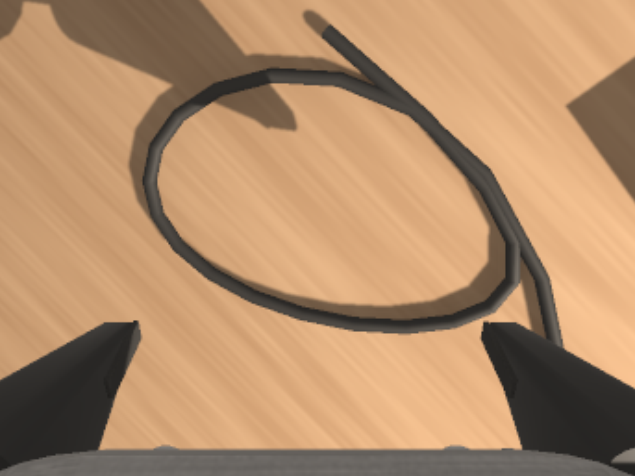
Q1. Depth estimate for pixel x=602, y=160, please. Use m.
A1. 0.136

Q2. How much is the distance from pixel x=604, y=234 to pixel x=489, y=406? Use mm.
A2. 64

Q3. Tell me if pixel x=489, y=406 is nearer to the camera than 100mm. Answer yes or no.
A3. No.

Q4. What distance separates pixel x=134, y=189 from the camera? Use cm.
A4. 15.6

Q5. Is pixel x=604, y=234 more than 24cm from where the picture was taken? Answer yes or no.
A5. No.

